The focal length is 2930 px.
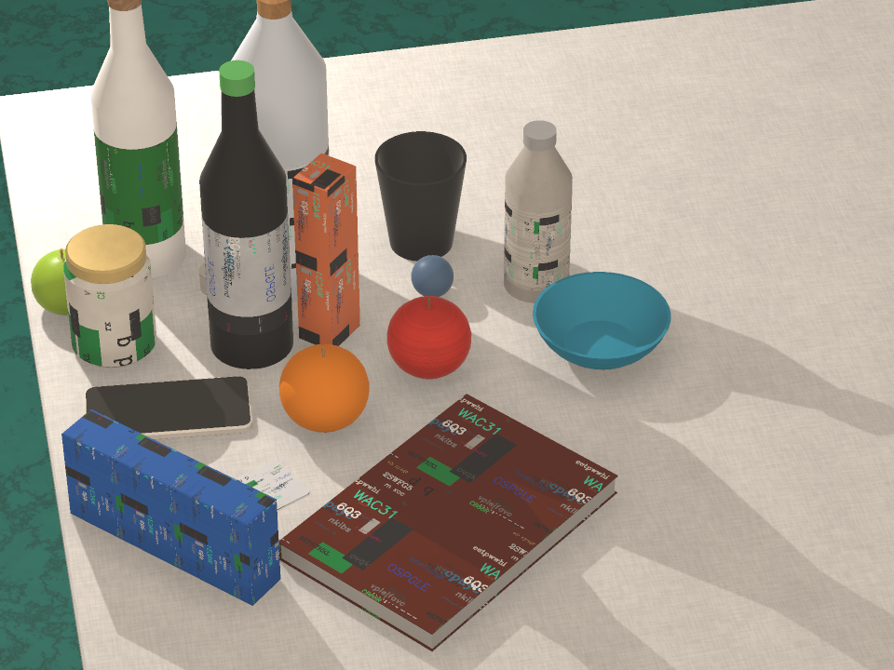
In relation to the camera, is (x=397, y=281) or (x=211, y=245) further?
(x=397, y=281)

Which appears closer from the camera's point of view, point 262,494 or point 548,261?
point 262,494

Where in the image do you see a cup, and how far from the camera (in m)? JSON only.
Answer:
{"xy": [420, 192], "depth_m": 2.706}

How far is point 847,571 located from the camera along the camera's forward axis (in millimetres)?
2447

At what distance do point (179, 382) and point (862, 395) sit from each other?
2.009ft

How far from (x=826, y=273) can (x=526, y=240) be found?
0.30m

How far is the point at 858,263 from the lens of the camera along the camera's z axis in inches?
109.03

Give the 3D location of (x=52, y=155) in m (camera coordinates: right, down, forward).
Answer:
(-0.391, -0.178, 2.905)

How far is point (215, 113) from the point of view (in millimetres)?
2960

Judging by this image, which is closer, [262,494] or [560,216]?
[262,494]

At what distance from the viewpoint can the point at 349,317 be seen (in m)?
2.67

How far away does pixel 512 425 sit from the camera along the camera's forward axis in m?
2.56

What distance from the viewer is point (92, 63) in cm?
426.0

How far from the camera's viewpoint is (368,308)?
271.8cm

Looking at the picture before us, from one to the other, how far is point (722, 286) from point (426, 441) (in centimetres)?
36.7

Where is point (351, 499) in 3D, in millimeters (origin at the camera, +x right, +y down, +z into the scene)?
(-81, 140, 2487)

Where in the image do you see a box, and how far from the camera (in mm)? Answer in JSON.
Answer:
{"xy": [172, 506], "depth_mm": 2406}

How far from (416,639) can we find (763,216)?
66.0cm

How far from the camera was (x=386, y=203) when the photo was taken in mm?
2740
